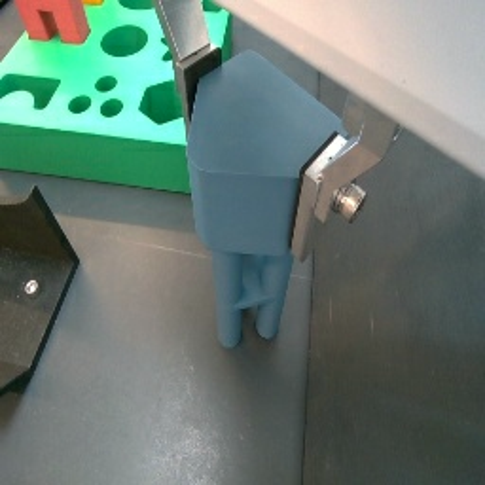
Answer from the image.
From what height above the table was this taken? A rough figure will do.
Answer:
229mm
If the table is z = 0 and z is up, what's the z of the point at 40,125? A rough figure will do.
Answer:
49mm
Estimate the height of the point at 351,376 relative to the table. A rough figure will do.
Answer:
35mm
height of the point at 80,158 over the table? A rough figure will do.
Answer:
24mm
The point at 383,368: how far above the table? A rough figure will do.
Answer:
51mm
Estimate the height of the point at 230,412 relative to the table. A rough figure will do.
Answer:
0mm
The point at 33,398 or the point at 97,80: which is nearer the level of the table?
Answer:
the point at 33,398
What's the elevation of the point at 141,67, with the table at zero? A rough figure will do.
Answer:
50mm
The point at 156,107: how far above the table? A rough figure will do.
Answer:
30mm
